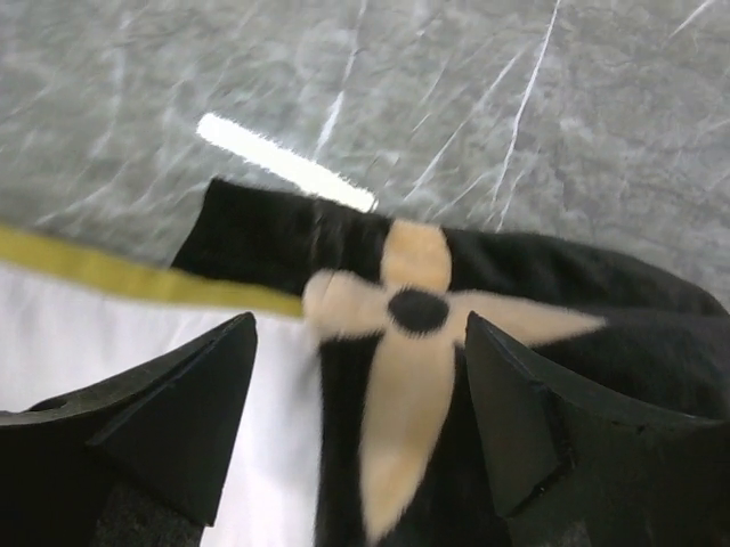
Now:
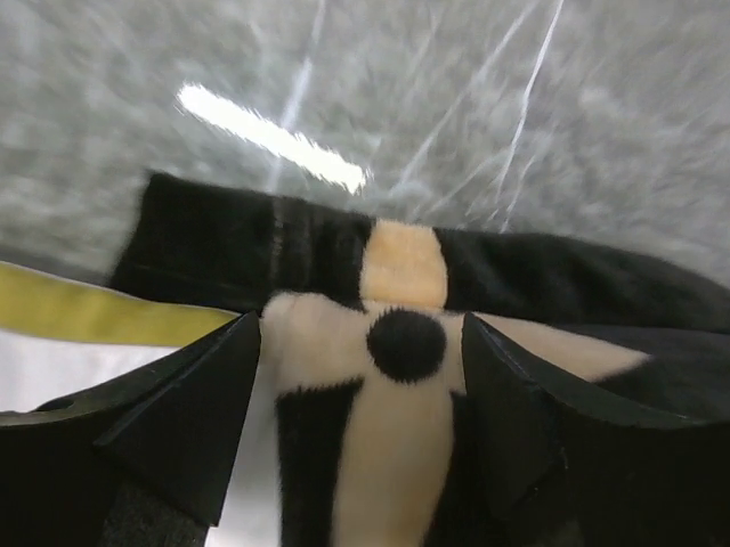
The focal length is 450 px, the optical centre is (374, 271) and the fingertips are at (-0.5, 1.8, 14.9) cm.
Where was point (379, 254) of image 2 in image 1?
[396, 246]
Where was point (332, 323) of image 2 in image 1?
[360, 292]
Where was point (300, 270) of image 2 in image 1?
[334, 256]
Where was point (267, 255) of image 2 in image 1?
[307, 244]
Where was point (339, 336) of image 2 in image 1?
[365, 304]
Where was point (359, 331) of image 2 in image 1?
[381, 299]
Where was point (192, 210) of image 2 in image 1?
[244, 208]
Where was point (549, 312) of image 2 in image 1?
[533, 292]
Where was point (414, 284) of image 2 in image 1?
[425, 269]
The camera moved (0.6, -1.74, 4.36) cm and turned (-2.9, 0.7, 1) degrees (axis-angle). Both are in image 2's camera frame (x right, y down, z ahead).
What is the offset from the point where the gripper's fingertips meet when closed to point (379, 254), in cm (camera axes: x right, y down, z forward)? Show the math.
Match in image 1: (396, 246)
Lens distortion: small
Without the rotation = (396, 246) rotated by (2.9, -0.7, -1) degrees = (390, 223)
Shift in y = 223 − 254 = -31 px
Pixels from centre = 223 − 271 = -48 px
Depth = (focal length × move down − pixels from centre × move ahead) / shift = (450 × (-1.74) − (-48) × 4.36) / (-31) = (-783 − (-209.28)) / (-31) = -573.72 / (-31) = 18.5 cm
Right of the camera = (x − centre x) × depth / focal length = (379 − 374) × 18.5 / 450 = 0.2 cm
Down from the camera = (y − centre y) × depth / focal length = (254 − 271) × 18.5 / 450 = -0.7 cm
Offset = (right, down, depth) − fingertips = (0.2, -0.7, 18.5) − (-0.5, 1.8, 14.9) = (0.7, -2.5, 3.6) cm
Between the fingers? no
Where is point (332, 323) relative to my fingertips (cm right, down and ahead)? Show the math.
Match in image 1: (360, 292)
Lens distortion: small
Without the rotation = (360, 292) rotated by (2.9, -0.7, -1) degrees = (355, 270)
Shift in y = 270 − 323 = -53 px
Pixels from centre = 270 − 271 = -1 px
Depth = (focal length × move down − pixels from centre × move ahead) / shift = (450 × (-1.74) − (-1) × 4.36) / (-53) = (-783 − (-4.36)) / (-53) = -778.64 / (-53) = 14.7 cm
Right of the camera = (x − centre x) × depth / focal length = (332 − 374) × 14.7 / 450 = -1.4 cm
Down from the camera = (y − centre y) × depth / focal length = (323 − 271) × 14.7 / 450 = 1.7 cm
Offset = (right, down, depth) − fingertips = (-1.4, 1.7, 14.7) − (-0.5, 1.8, 14.9) = (-0.9, -0.1, -0.2) cm
Between the fingers? yes
